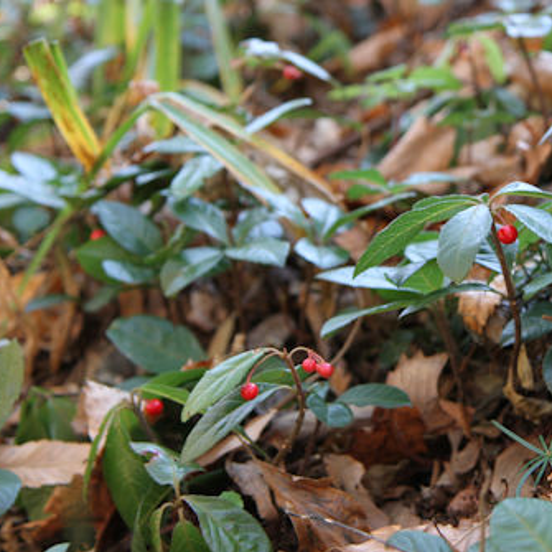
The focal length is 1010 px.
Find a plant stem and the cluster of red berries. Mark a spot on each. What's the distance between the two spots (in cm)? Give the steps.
Plant stem: at (513, 310), depth ≈ 36.9 cm
Cluster of red berries: at (305, 366), depth ≈ 34.9 cm
Offset in the image plane ≈ 7.7 cm
Depth offset = 36.9 - 34.9 = 2.0 cm
Distance = √(offset in the image plane² + depth offset²) = √(7.7² + 2.0²) = 8.0 cm
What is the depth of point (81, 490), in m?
0.423
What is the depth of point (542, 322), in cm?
38.1
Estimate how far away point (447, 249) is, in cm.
31.8
